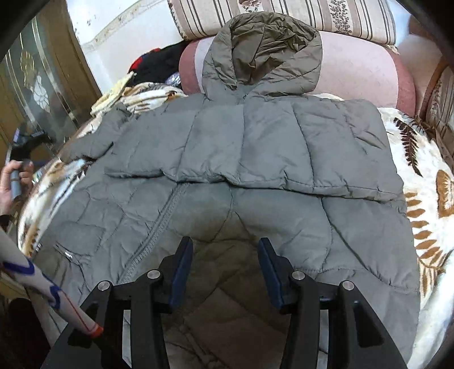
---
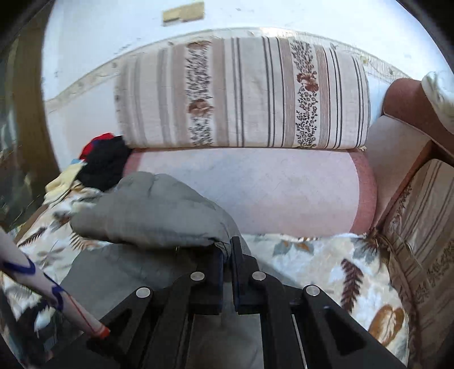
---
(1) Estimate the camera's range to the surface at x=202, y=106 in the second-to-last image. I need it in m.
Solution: about 0.314 m
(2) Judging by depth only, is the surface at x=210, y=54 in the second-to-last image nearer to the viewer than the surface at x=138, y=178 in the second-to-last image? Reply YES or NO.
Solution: NO
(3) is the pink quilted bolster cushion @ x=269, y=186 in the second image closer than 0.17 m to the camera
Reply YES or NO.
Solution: NO
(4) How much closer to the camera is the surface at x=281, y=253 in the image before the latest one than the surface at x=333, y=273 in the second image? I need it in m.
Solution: 0.189 m
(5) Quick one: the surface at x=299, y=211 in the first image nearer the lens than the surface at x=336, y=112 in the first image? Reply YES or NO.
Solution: YES
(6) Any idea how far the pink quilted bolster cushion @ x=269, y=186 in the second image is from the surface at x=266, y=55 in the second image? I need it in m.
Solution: about 0.343 m
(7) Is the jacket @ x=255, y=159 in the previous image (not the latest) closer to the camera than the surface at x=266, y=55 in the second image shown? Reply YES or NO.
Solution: YES
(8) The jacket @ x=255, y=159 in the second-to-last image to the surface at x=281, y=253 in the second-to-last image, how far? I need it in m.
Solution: about 0.093 m
